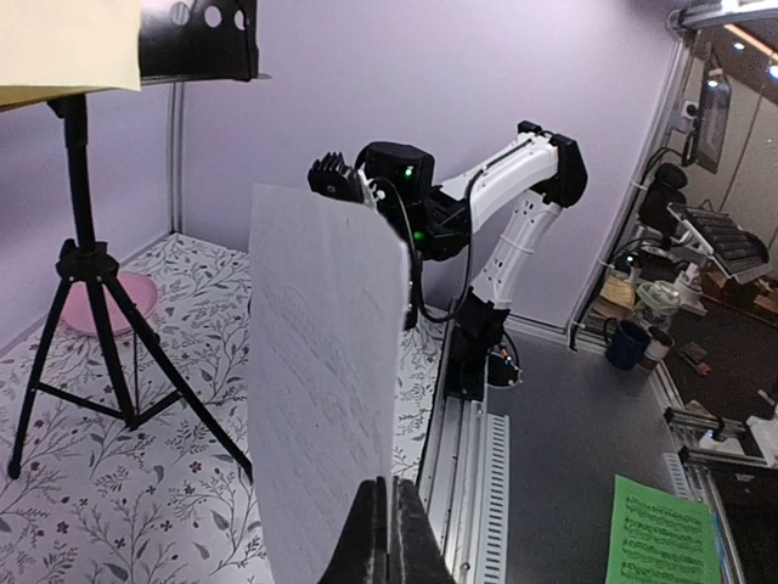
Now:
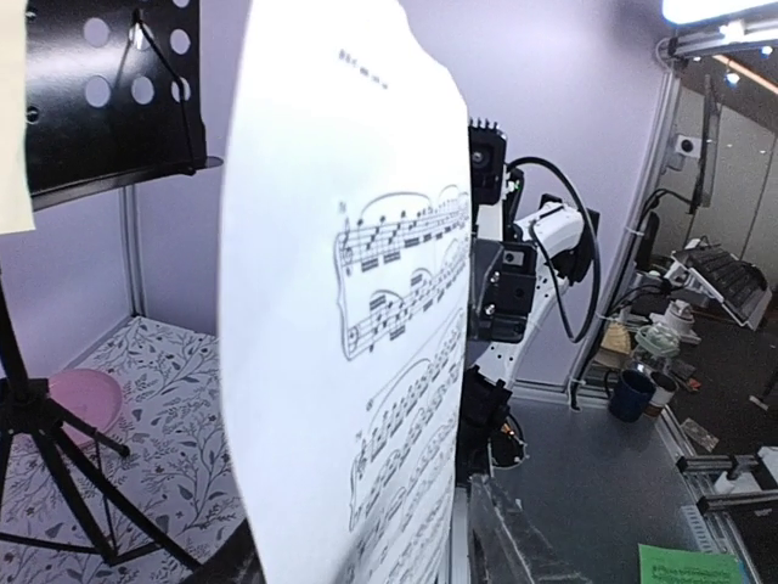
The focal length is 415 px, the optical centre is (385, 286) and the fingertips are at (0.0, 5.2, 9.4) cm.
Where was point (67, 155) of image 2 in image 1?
[154, 57]
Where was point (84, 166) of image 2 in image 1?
[165, 66]
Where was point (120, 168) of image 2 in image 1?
[192, 72]
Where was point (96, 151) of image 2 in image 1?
[175, 57]
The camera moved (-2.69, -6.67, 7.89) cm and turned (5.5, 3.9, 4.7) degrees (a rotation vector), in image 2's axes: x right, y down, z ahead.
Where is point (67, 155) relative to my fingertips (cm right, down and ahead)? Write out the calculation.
Match in image 1: (154, 57)
Lens distortion: too large to triangulate
Depth by eye ≈ 19.7 cm
Right of the camera ≈ -19.8 cm
Down from the camera ≈ -8.2 cm
Offset = (right, down, depth) - fingertips = (-19.8, -8.2, 19.7) - (0.0, 5.2, 9.4) = (-19.8, -13.4, 10.3) cm
Is that point where the fingertips would close? no
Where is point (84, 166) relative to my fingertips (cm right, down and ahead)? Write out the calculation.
Match in image 1: (165, 66)
Lens distortion: too large to triangulate
Depth by eye ≈ 21.0 cm
Right of the camera ≈ -19.2 cm
Down from the camera ≈ -7.7 cm
Offset = (right, down, depth) - fingertips = (-19.2, -7.7, 21.0) - (0.0, 5.2, 9.4) = (-19.2, -12.9, 11.6) cm
Is that point where the fingertips would close? no
